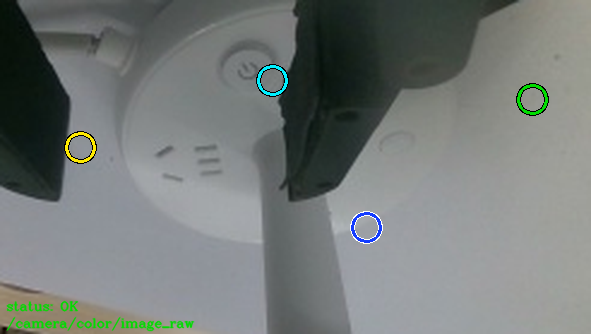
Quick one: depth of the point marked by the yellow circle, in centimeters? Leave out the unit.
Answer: 21.0
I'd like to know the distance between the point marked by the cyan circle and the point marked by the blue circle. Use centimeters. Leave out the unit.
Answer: 13.3
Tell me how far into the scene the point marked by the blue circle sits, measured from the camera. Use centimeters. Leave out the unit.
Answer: 27.1
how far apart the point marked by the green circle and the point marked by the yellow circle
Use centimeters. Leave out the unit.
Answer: 18.2
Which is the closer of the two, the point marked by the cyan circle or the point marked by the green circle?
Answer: point marked by the cyan circle
